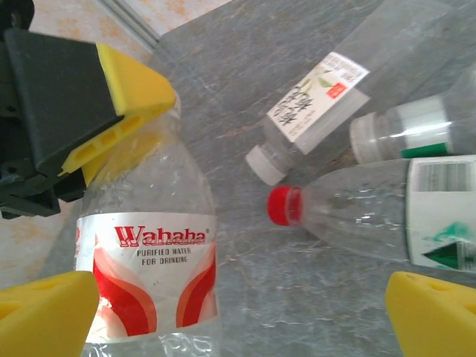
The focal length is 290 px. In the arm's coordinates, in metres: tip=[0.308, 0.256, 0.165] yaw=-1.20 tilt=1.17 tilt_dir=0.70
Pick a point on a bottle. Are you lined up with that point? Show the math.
Bottle: at (435, 126)
Going straight down, the gripper lands at: (379, 329)
Offset right in the picture ≈ 0.076 m
Offset up in the picture ≈ 0.104 m
Picture right, in the arm's axes = (cos(yaw), sin(yaw)) = (cos(-1.20), sin(-1.20)) = (0.362, -0.932)
Picture up, in the arm's axes = (-sin(yaw), cos(yaw)) = (0.932, 0.362)
Move = offset right * picture right + offset up * picture up = 0.076 * (0.362, -0.932) + 0.104 * (0.932, 0.362) = (0.124, -0.033) m
Goal = tip + move = (0.308, 0.256) + (0.124, -0.033) = (0.432, 0.223) m
Length of the move = sqrt(0.124^2 + (-0.033)^2) = 0.128 m
Lined up (within 0.02 m)? 0.128 >= 0.02, so no
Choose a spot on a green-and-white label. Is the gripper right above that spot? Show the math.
Green-and-white label: at (442, 182)
Going straight down, the gripper lands at: (379, 329)
Offset right in the picture ≈ 0.066 m
Offset up in the picture ≈ 0.059 m
Picture right, in the arm's axes = (cos(yaw), sin(yaw)) = (cos(-1.20), sin(-1.20)) = (0.362, -0.932)
Picture up, in the arm's axes = (-sin(yaw), cos(yaw)) = (0.932, 0.362)
Move = offset right * picture right + offset up * picture up = 0.066 * (0.362, -0.932) + 0.059 * (0.932, 0.362) = (0.079, -0.040) m
Goal = tip + move = (0.308, 0.256) + (0.079, -0.040) = (0.387, 0.216) m
Length of the move = sqrt(0.079^2 + (-0.040)^2) = 0.089 m
Lined up (within 0.02 m)? 0.089 >= 0.02, so no
